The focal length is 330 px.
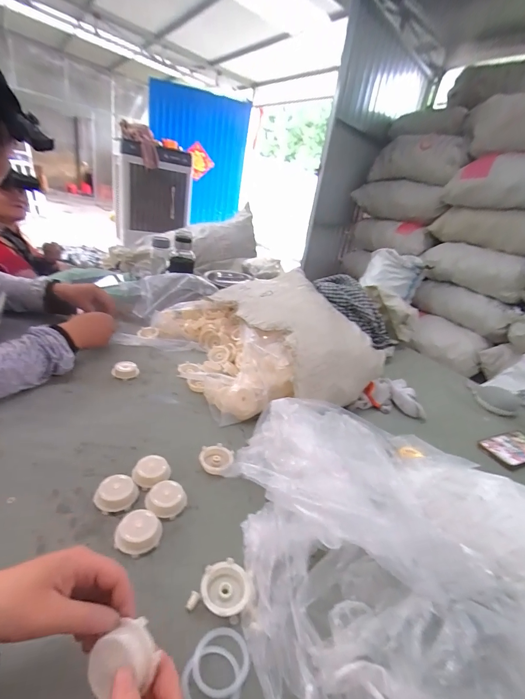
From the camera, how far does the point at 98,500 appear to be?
44.5 centimetres

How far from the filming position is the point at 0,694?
0.282 meters

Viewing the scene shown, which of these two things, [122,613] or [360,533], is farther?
[360,533]

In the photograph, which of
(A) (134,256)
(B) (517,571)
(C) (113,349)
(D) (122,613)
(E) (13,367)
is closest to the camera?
(D) (122,613)

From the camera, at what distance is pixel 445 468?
0.495m

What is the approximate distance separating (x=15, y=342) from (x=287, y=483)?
1.882ft

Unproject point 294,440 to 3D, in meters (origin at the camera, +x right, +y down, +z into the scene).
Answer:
(0.041, 0.118, 0.428)

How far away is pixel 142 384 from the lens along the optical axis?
724mm

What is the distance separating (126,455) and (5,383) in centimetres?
26.4

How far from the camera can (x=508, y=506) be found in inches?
17.26

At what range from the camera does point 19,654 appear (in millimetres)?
301

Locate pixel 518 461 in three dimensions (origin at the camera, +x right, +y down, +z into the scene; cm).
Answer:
(53.0, 23.2, 68.9)

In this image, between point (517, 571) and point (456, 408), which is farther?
point (456, 408)

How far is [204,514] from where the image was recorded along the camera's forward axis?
1.547 ft

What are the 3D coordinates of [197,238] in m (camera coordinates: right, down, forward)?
(-0.392, -0.672, 2.013)

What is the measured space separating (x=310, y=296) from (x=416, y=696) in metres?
0.770

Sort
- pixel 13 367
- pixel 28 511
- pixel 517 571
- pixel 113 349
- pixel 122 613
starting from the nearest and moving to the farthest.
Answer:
pixel 122 613 < pixel 517 571 < pixel 28 511 < pixel 13 367 < pixel 113 349

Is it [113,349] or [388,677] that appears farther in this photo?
[113,349]

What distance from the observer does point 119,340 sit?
2.794 feet

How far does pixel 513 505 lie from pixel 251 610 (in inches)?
14.14

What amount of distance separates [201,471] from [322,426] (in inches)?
8.55

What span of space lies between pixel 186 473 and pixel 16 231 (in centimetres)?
149.0

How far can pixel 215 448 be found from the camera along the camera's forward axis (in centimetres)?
56.5
